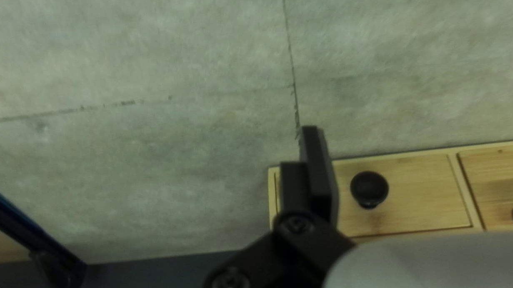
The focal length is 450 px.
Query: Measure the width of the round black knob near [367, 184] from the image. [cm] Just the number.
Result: 2.9
